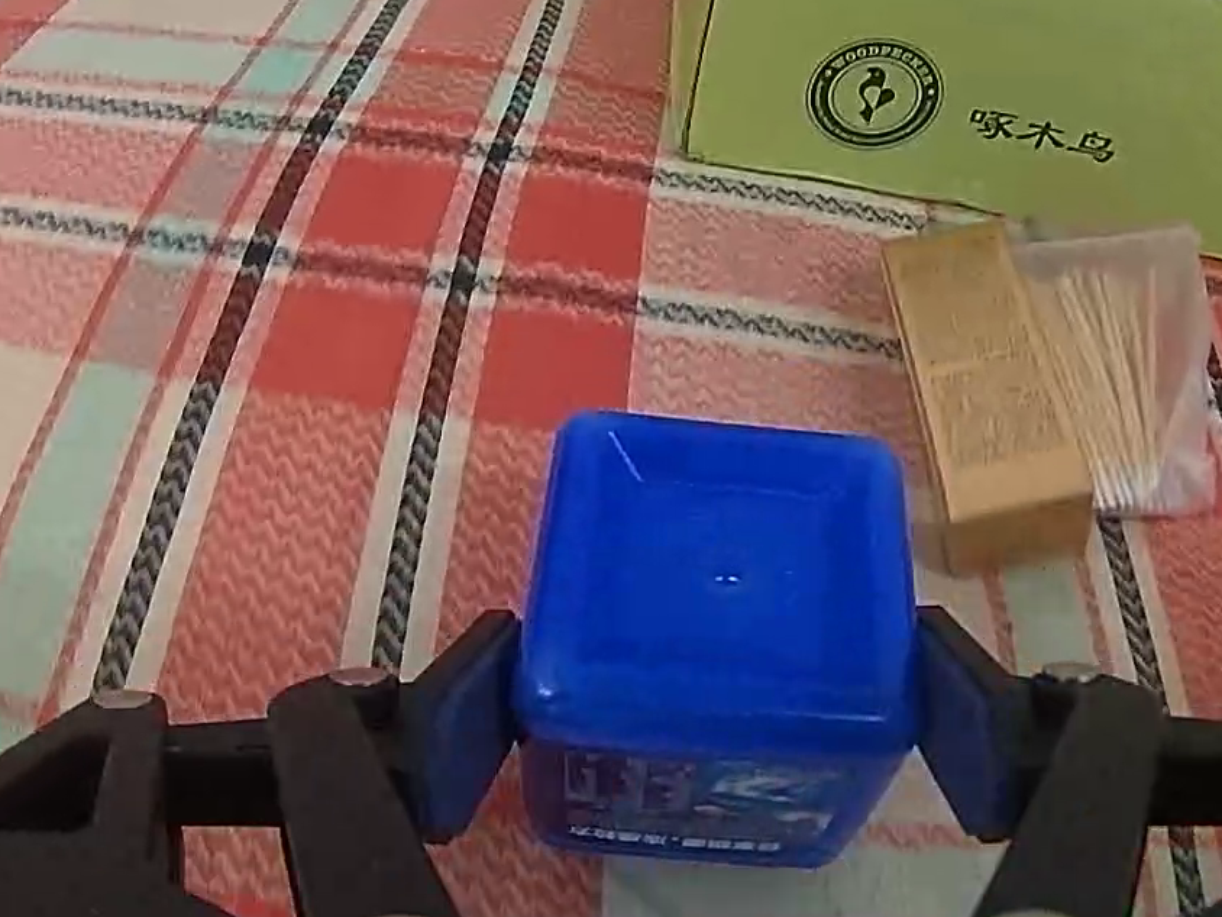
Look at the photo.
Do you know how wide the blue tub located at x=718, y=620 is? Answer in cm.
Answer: 5.0 centimetres wide.
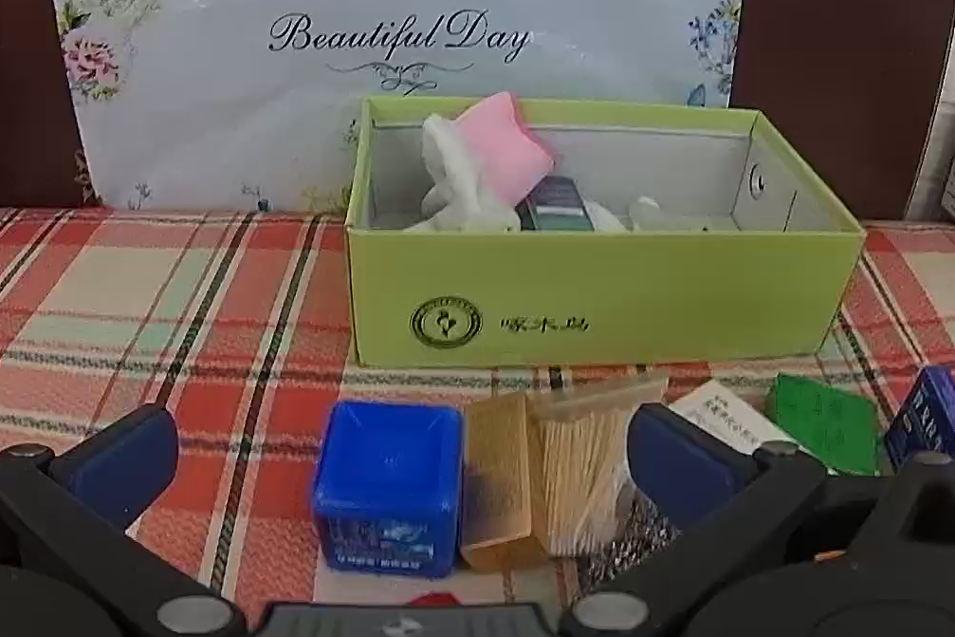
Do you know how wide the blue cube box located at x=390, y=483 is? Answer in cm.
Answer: 5.6 centimetres wide.
